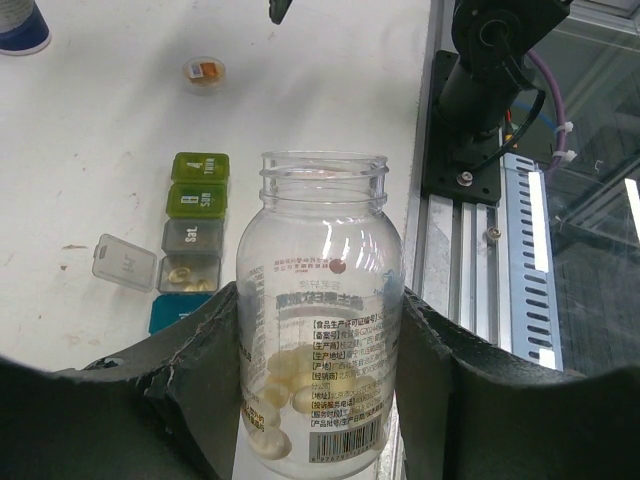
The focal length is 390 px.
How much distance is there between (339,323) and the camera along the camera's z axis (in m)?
0.101

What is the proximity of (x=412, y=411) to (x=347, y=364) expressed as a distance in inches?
0.87

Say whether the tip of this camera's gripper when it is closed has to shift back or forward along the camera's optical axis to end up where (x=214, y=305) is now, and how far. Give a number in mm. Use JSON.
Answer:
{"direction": "back", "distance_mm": 35}

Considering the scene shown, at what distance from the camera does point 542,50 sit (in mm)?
547

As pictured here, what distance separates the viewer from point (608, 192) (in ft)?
1.217

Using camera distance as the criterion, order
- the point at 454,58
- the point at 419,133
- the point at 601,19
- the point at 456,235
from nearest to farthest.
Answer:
the point at 456,235 < the point at 419,133 < the point at 454,58 < the point at 601,19

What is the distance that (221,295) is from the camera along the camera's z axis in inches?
4.95

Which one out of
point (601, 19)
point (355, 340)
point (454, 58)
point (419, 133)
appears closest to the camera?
point (355, 340)

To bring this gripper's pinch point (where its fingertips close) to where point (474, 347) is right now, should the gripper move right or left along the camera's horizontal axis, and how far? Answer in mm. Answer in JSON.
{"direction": "right", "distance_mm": 33}

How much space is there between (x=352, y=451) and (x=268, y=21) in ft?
1.458

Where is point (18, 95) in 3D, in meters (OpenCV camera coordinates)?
(-0.260, -0.128, 0.334)

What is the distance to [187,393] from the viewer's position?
7.8cm

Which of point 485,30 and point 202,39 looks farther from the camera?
point 202,39

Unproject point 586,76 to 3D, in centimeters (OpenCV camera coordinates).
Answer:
(34.0, -21.4, 49.5)

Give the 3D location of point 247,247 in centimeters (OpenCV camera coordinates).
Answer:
(-2.0, 0.1, 10.8)

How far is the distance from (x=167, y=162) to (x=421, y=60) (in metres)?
0.294

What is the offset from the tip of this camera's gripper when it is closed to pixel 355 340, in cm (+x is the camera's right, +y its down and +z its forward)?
(0.9, 0.7, -4.6)

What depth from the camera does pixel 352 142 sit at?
356 millimetres

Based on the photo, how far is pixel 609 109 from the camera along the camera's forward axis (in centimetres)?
43.9

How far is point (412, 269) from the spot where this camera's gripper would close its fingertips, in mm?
169

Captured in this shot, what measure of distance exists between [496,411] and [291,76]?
1.275 feet

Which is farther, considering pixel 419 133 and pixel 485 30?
pixel 419 133

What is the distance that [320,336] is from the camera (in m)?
0.101

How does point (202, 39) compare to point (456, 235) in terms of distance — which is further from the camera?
point (202, 39)

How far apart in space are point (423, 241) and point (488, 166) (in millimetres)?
103

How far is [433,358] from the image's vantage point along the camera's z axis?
0.279ft

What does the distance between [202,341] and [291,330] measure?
2.3cm
